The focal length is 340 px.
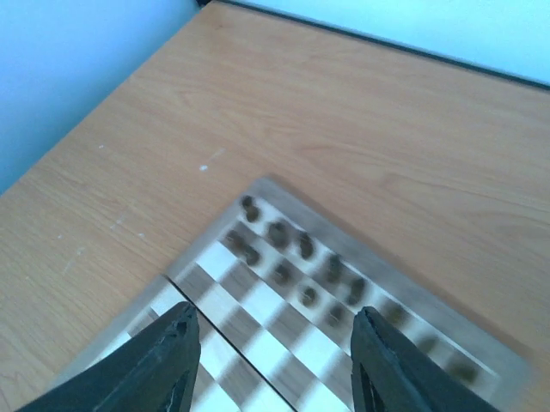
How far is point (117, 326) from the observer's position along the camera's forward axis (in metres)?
0.310

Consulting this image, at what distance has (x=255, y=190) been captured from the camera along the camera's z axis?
0.361 m

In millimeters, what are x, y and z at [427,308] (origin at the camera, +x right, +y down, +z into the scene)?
(128, 88, 280)

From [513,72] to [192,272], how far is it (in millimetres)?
475

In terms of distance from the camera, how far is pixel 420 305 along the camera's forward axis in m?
0.282

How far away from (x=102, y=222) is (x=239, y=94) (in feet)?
0.802

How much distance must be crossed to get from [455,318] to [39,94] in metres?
0.590

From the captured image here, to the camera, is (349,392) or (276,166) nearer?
(349,392)

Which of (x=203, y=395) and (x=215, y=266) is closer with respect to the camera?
(x=203, y=395)

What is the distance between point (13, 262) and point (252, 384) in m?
0.322

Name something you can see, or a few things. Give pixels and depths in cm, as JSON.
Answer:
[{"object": "board", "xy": [258, 330], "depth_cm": 29.1}]

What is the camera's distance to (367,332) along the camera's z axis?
0.269ft

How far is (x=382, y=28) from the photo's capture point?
0.495m

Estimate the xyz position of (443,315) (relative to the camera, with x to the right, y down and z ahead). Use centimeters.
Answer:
(13.9, 9.2, 27.6)

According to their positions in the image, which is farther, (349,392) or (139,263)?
(139,263)

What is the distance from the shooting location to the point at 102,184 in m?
0.427

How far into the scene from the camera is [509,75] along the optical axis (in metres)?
0.438

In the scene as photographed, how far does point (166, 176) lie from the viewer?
41.9 centimetres
